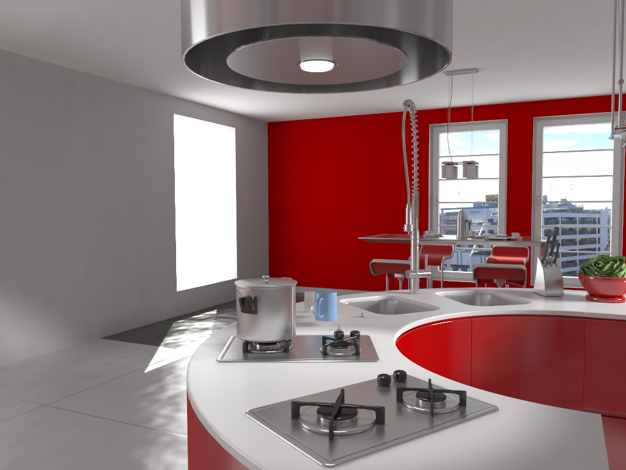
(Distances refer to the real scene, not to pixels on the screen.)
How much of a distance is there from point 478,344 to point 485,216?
17.2ft

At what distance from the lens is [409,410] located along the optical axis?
3.69 ft

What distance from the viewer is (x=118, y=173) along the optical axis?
5.60 meters

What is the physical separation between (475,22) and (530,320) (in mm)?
2453

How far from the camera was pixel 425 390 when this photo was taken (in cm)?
116

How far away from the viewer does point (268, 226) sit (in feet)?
27.7

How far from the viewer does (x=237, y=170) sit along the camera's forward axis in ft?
25.0

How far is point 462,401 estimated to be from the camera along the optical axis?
1151mm

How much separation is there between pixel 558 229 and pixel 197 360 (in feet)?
5.89

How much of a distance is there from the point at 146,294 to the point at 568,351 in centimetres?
478

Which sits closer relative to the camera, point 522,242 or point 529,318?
point 529,318

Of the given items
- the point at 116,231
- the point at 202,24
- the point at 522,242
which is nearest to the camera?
the point at 202,24

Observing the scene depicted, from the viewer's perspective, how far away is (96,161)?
5.34 meters

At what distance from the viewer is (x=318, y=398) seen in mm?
1202

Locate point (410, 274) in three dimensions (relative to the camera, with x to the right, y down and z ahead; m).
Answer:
(0.47, 0.19, 2.62)

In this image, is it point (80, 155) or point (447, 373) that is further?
point (80, 155)

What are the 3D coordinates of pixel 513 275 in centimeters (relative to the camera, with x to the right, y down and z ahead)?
(155, 31, 421)

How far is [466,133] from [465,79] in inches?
67.5

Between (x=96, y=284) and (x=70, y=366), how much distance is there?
1090 millimetres

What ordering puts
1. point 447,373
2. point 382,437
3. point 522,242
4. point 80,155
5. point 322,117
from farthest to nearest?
point 322,117
point 80,155
point 522,242
point 447,373
point 382,437

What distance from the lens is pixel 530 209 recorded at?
22.3ft

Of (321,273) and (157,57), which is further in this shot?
(321,273)

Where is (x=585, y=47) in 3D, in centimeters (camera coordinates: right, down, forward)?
(224, -154, 445)
